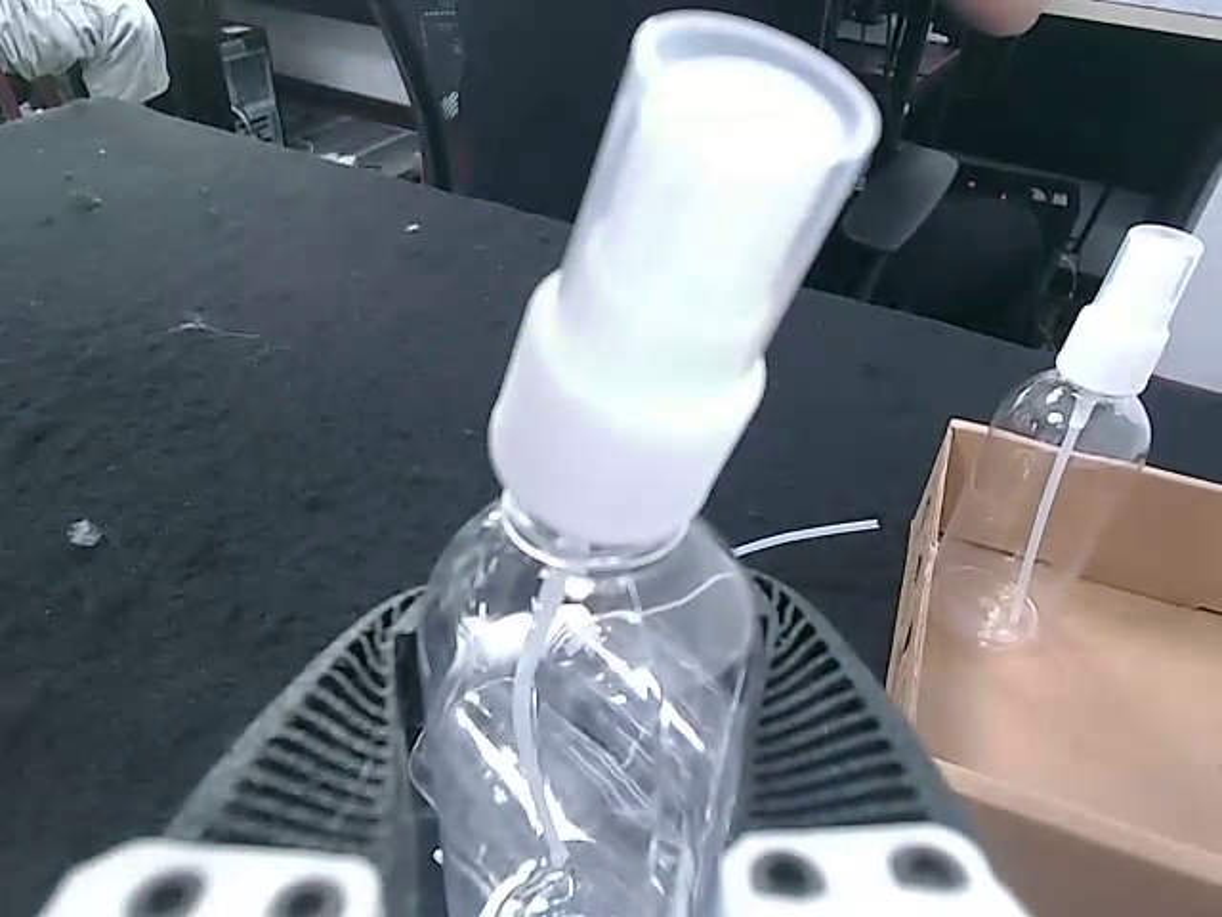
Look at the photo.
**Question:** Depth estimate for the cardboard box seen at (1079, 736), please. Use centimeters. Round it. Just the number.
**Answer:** 29

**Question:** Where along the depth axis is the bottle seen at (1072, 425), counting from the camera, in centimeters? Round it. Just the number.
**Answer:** 28

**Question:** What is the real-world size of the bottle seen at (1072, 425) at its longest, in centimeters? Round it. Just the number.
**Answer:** 15

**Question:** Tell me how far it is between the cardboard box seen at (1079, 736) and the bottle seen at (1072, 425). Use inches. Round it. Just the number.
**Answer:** 4

